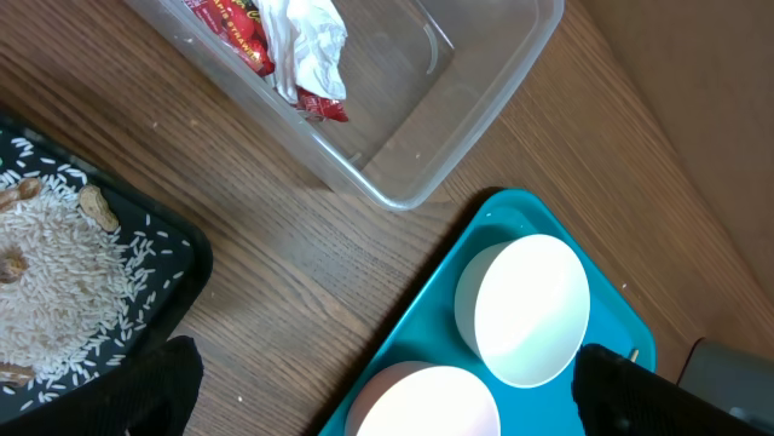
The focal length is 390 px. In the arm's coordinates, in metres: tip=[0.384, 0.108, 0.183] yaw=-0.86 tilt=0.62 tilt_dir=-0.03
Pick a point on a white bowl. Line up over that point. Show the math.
White bowl: pixel (523, 300)
Going straight down, the gripper lands at: (264, 265)
Gap right in the image ~ 0.216 m
Gap up in the image ~ -0.039 m
Image right, in the arm's axes = (cos(yaw), sin(yaw)) = (cos(-0.86), sin(-0.86)) = (0.652, -0.758)
Image up, in the arm's axes = (-sin(yaw), cos(yaw)) = (0.758, 0.652)
Move = gap right * image right + gap up * image up = 0.216 * (0.652, -0.758) + (-0.039) * (0.758, 0.652) = (0.111, -0.189) m
Goal = tip + move = (0.384, 0.108) + (0.111, -0.189) = (0.495, -0.081) m
Distance to move = sqrt(0.111**2 + (-0.189)**2) = 0.219 m
Lined up already (within 0.02 m)? 0.219 >= 0.02, so no
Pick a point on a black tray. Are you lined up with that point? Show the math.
Black tray: pixel (189, 259)
Going straight down, the gripper lands at: (264, 265)
Gap right in the image ~ -0.045 m
Gap up in the image ~ 0.006 m
Image right, in the arm's axes = (cos(yaw), sin(yaw)) = (cos(-0.86), sin(-0.86)) = (0.652, -0.758)
Image up, in the arm's axes = (-sin(yaw), cos(yaw)) = (0.758, 0.652)
Move = gap right * image right + gap up * image up = -0.045 * (0.652, -0.758) + 0.006 * (0.758, 0.652) = (-0.025, 0.038) m
Goal = tip + move = (0.384, 0.108) + (-0.025, 0.038) = (0.359, 0.146) m
Distance to move = sqrt((-0.025)**2 + 0.038**2) = 0.045 m
Lined up (within 0.02 m)? 0.045 >= 0.02, so no
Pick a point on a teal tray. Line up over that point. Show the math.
Teal tray: pixel (538, 411)
Going straight down, the gripper lands at: (264, 265)
Gap right in the image ~ 0.255 m
Gap up in the image ~ -0.153 m
Image right, in the arm's axes = (cos(yaw), sin(yaw)) = (cos(-0.86), sin(-0.86)) = (0.652, -0.758)
Image up, in the arm's axes = (-sin(yaw), cos(yaw)) = (0.758, 0.652)
Move = gap right * image right + gap up * image up = 0.255 * (0.652, -0.758) + (-0.153) * (0.758, 0.652) = (0.050, -0.293) m
Goal = tip + move = (0.384, 0.108) + (0.050, -0.293) = (0.434, -0.185) m
Distance to move = sqrt(0.050**2 + (-0.293)**2) = 0.297 m
Lined up already (within 0.02 m)? 0.297 >= 0.02, so no
